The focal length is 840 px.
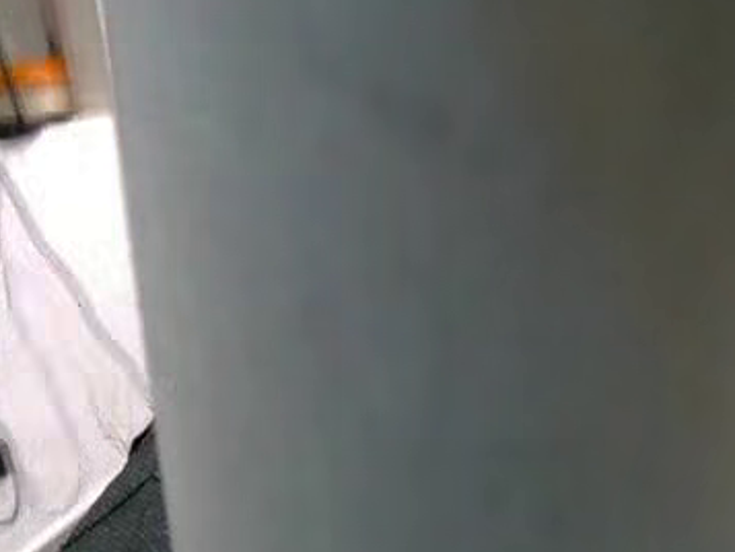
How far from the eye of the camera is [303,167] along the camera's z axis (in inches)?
1.84

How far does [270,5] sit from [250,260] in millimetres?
15

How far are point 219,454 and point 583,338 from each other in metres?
0.026

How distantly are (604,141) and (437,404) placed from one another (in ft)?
0.057

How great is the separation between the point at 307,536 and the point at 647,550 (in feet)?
0.070

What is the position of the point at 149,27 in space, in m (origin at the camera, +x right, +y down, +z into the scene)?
(-0.013, -0.015, 0.050)

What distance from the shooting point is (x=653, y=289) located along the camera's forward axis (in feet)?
0.147

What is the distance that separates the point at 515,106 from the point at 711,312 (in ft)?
0.051

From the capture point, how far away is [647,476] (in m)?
0.049

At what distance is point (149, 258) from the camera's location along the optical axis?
0.186ft

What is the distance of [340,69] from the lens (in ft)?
0.146

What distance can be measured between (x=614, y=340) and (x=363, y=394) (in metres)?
0.015

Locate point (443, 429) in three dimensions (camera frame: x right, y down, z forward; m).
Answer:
(0.004, 0.009, 0.049)

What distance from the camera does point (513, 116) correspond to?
42 mm

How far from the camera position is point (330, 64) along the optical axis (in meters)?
0.045

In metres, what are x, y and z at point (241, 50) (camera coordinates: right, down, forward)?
(-0.007, -0.013, 0.046)

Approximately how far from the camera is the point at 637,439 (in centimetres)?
4.8

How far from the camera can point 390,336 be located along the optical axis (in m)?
0.048
